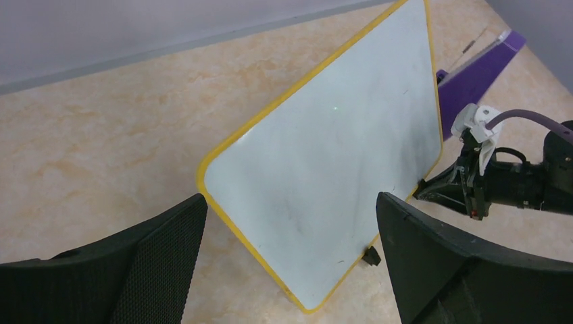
Operator: How far is the purple block @ (464, 84) from where the fingertips are?
Robot: Distance from the claw tips to the purple block @ (464, 84) is estimated at 43.5 cm.
Operator: So is the whiteboard @ (340, 143) left of the fingers, or right of them?
Robot: To center on the whiteboard @ (340, 143), the arm must translate right.
Operator: Would the hand remain short of the whiteboard @ (340, 143) following a 7 cm forward move along its axis?
Robot: yes
